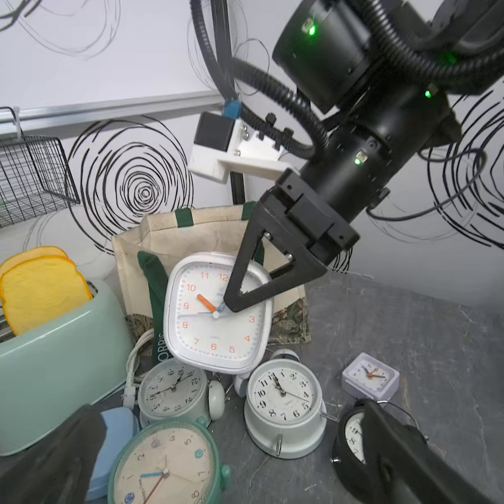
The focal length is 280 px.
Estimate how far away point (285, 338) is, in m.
0.533
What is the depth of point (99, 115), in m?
0.552
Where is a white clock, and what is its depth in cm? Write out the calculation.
Pixel: (176, 391)
Edge pixels: (139, 394), (223, 390)
Size in the image = √((223 − 139)² + (394 − 390)²) = 84 px
Actual size ≈ 12.9 cm
Depth = focal length × actual size ÷ size in the image = 280 × 12.9 ÷ 84 = 43.0 cm
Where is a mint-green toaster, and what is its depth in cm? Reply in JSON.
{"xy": [19, 382], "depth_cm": 37.8}
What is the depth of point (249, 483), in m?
0.345
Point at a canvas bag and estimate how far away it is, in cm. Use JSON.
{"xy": [173, 235], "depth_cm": 60.0}
